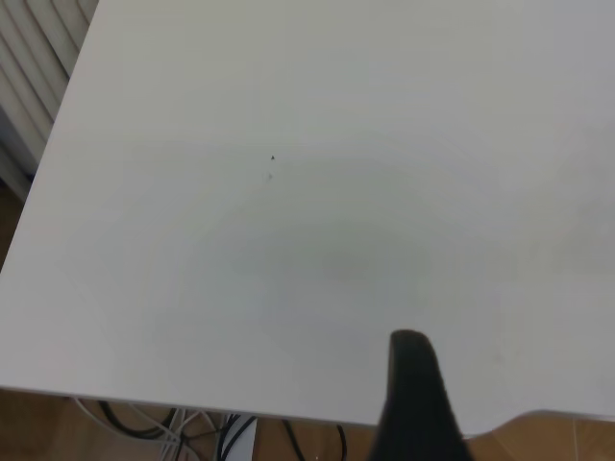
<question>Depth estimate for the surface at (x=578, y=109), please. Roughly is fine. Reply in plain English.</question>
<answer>Maybe 23 inches.</answer>
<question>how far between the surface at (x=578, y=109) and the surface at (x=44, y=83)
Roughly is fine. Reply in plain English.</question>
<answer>~31 inches</answer>
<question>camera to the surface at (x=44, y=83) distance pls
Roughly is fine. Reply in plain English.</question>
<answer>I'd say 37 inches.</answer>
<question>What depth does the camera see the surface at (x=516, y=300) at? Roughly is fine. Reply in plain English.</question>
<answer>The depth is 19 inches.</answer>
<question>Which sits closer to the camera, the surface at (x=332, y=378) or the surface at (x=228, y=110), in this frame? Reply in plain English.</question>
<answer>Should be the surface at (x=332, y=378).</answer>
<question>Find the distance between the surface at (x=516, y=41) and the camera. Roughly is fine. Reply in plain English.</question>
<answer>Somewhere near 24 inches.</answer>
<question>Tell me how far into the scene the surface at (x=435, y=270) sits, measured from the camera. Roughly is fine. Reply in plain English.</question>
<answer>Roughly 20 inches.</answer>
